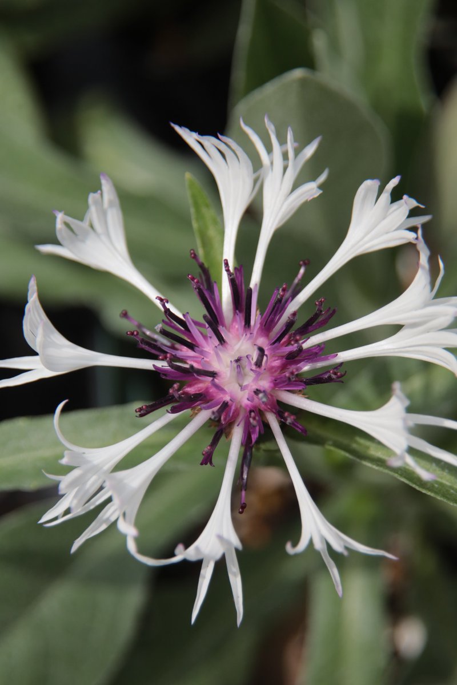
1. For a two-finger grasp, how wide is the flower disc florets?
It's about 1.0 in across.
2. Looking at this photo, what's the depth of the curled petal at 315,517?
Estimated at 4.6 in.
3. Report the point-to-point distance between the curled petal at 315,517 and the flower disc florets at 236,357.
My estimate is 0.8 in.
